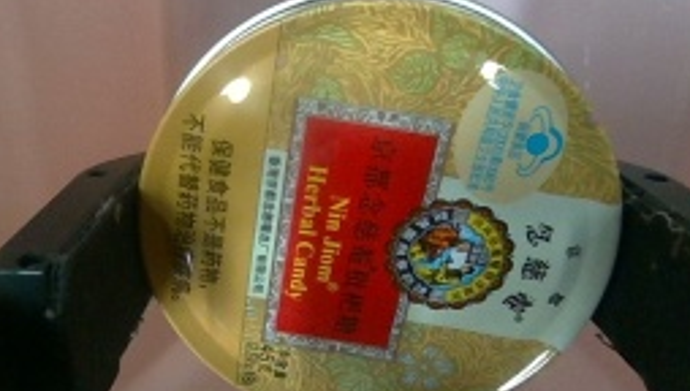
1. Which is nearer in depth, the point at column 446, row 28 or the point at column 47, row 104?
Going with the point at column 446, row 28.
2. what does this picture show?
It shows a round gold tin of Nin Jiom Herbal Candy between two black gripper jaws, against a plain pinkish background.
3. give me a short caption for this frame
Round herbal candy tin between gripper jaws
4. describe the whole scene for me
A round gold tin with a red label reading "Nin Jiom Herbal Candy" sits between two black gripper jaws, one at each side of the image. The lid is turned sideways and also has Chinese text, a leafy pattern and a round emblem. The background is a plain pinkish surface, and the picture is a bit blurry.
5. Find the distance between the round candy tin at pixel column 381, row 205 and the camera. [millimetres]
Roughly 82 millimetres from the viewpoint.
